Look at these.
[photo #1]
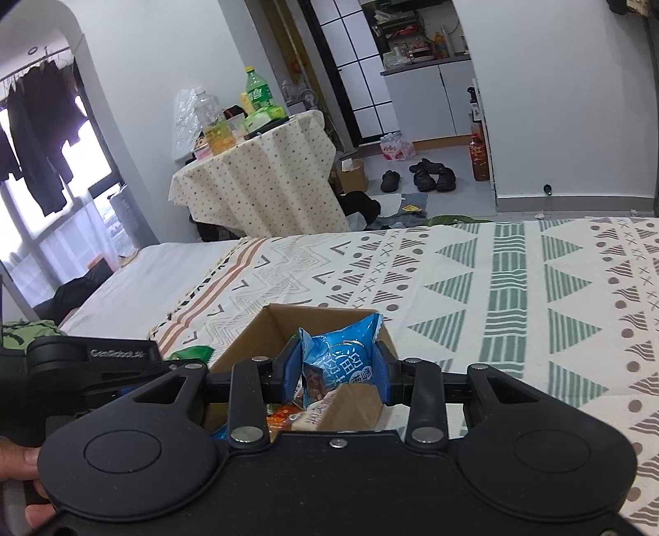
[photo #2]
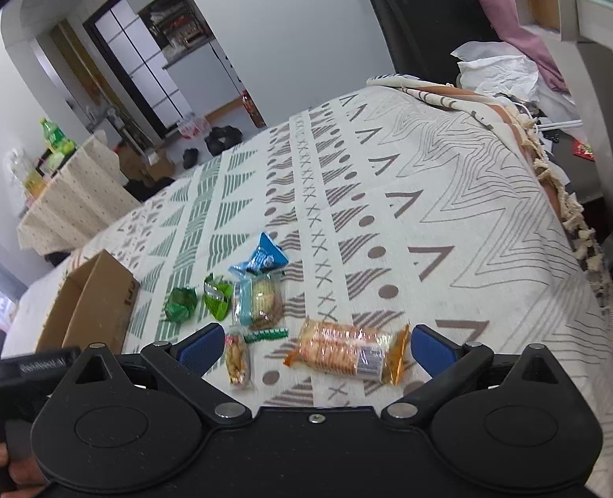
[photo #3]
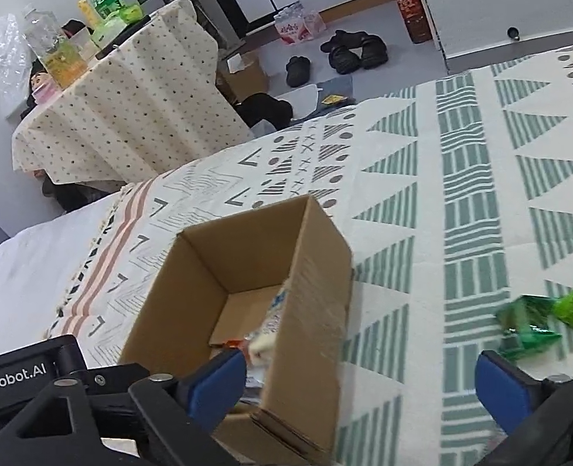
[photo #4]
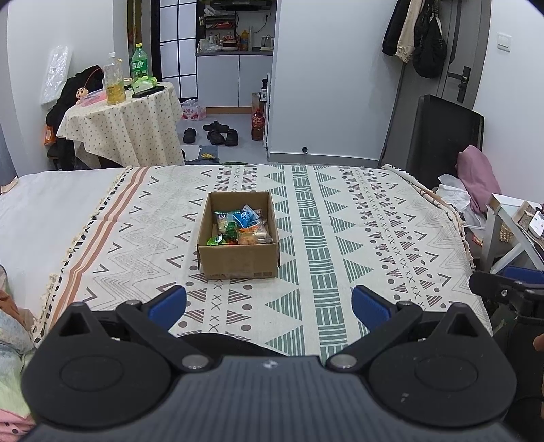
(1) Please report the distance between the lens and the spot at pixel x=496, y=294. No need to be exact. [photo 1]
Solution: Its depth is about 37 cm.
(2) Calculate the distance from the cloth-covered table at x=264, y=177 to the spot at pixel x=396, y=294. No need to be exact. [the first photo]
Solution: Estimated: 60 cm.
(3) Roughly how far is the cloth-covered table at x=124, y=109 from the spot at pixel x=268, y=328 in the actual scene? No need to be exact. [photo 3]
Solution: Close to 75 cm.
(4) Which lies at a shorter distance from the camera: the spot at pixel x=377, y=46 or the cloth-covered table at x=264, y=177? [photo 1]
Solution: The cloth-covered table at x=264, y=177 is in front.
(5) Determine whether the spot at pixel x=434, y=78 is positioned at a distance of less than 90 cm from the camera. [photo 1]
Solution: no
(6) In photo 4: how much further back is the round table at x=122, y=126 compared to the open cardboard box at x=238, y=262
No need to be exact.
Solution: Around 35 cm deeper.
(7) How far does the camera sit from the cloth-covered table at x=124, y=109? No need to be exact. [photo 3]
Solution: Looks like 89 cm.
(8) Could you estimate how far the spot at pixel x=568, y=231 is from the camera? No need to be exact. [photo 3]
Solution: It's about 31 cm away.
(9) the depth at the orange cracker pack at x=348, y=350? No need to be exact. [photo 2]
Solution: Looks like 21 cm.
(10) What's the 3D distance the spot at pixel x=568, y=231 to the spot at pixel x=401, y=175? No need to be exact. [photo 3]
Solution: My estimate is 21 cm.
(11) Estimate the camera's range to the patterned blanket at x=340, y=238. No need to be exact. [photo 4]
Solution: Around 63 cm.
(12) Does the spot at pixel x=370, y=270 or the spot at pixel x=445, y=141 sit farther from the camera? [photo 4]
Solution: The spot at pixel x=445, y=141, it's more distant.
